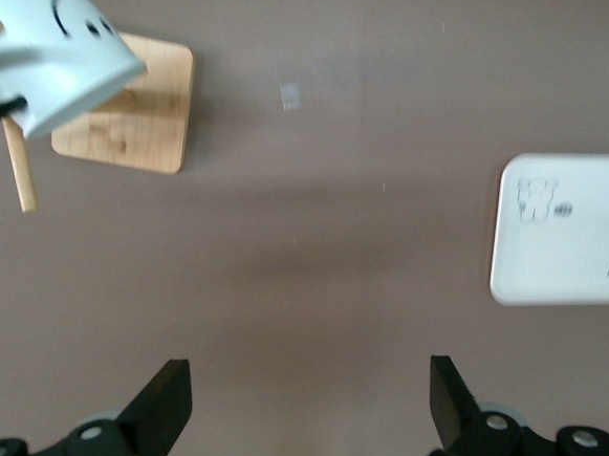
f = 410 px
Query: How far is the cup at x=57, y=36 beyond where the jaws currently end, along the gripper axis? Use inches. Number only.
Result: 4.1
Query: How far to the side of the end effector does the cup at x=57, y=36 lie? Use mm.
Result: 168 to the left
